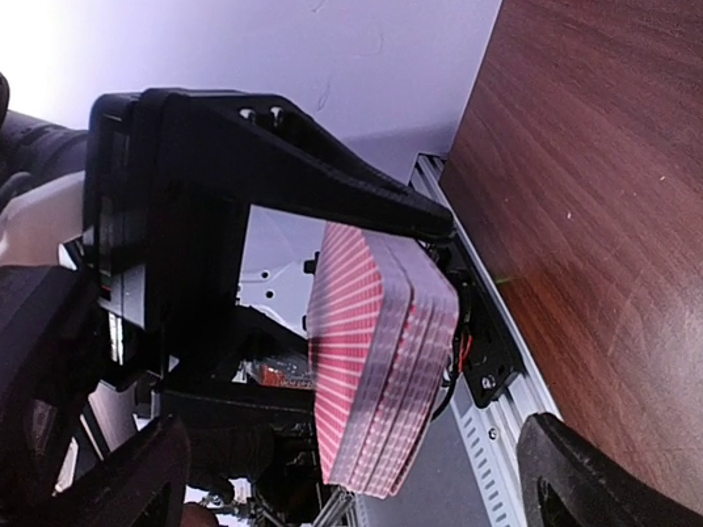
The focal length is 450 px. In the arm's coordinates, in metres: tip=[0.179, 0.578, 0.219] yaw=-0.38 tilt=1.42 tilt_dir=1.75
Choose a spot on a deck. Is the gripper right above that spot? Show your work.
Deck: at (379, 357)
Going straight down, the gripper lands at: (356, 447)
Error right in the image ≈ 0.019 m
Error up in the image ≈ 0.017 m
Image right, in the arm's axes = (cos(yaw), sin(yaw)) = (cos(-0.38), sin(-0.38)) = (0.929, -0.371)
Image up, in the arm's axes = (-sin(yaw), cos(yaw)) = (0.371, 0.929)
Move = error right · image right + error up · image up = 0.019 · (0.929, -0.371) + 0.017 · (0.371, 0.929) = (0.024, 0.009) m
Goal = tip + move = (0.179, 0.578) + (0.024, 0.009) = (0.203, 0.587) m
Distance to move = √(0.024² + 0.009²) = 0.026 m
Lined up (within 0.02 m)? 0.026 ≥ 0.02, so no
